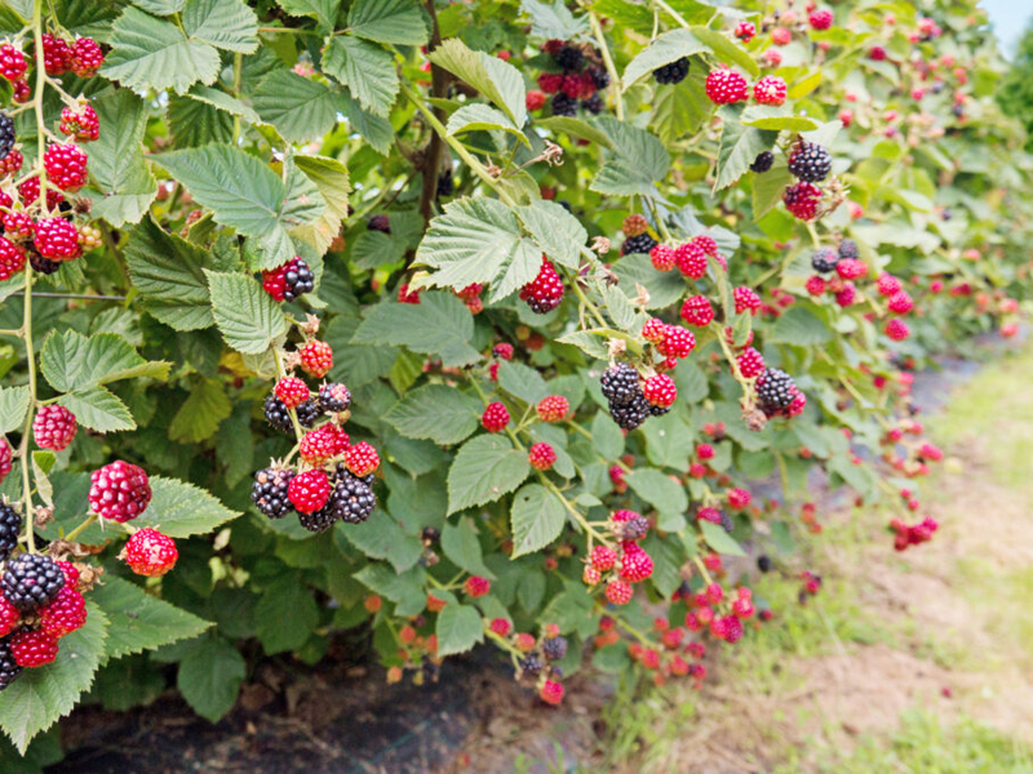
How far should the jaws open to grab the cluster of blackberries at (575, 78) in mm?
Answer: 43 mm.
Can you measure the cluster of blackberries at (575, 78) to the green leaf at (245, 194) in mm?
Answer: 263 mm.
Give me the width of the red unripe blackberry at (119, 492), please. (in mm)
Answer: 20 mm.
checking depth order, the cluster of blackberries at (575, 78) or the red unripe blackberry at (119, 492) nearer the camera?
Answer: The red unripe blackberry.
